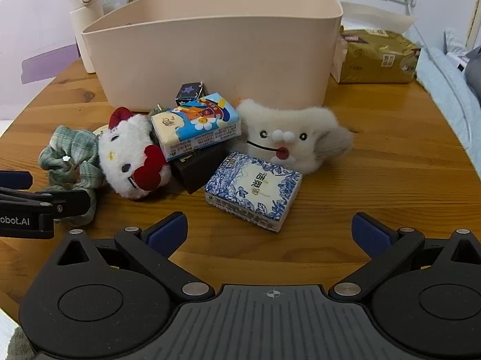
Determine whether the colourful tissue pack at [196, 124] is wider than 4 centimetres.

yes

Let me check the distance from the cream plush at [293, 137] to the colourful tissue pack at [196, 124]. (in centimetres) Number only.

7.4

